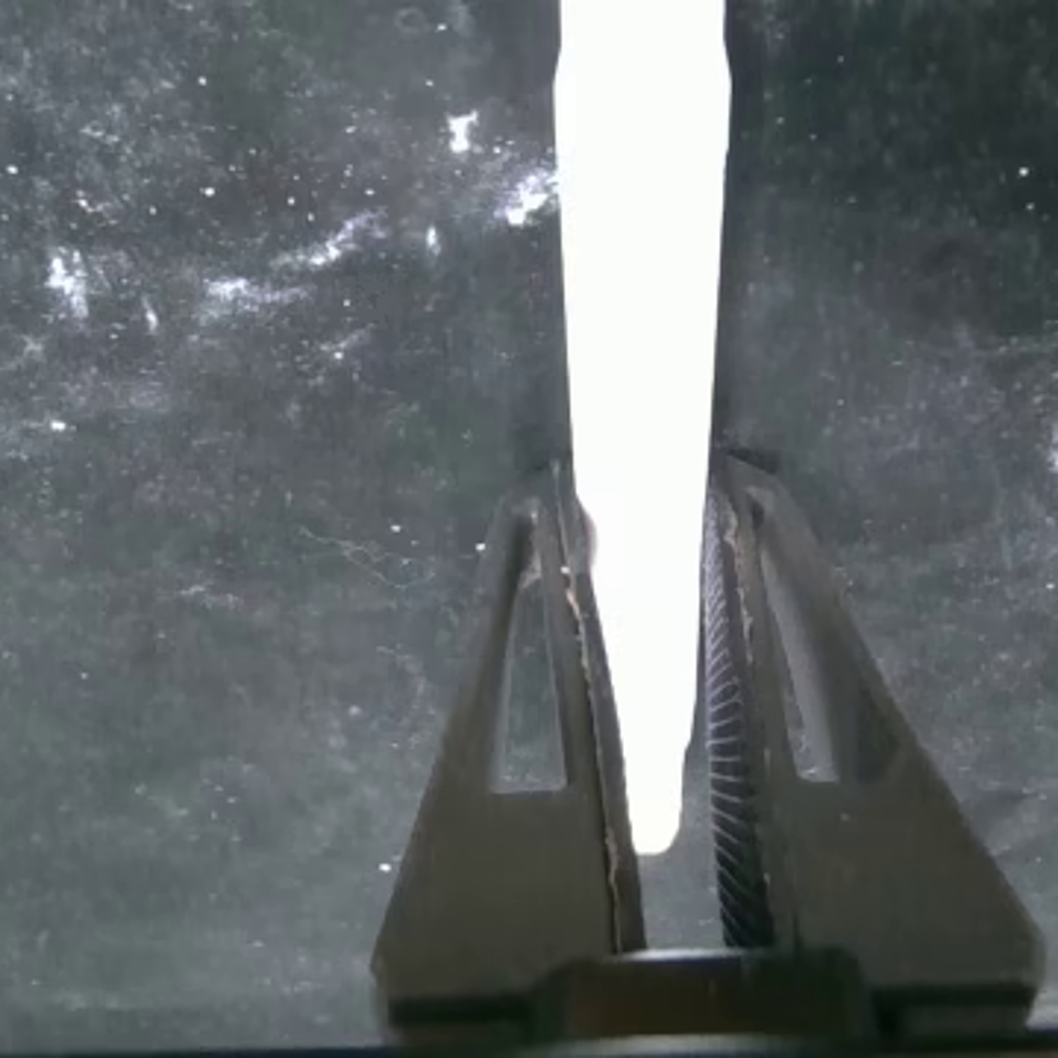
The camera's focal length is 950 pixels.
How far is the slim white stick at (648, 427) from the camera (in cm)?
11.0
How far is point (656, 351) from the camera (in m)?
0.109
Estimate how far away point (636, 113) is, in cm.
9.2
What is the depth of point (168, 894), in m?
0.185
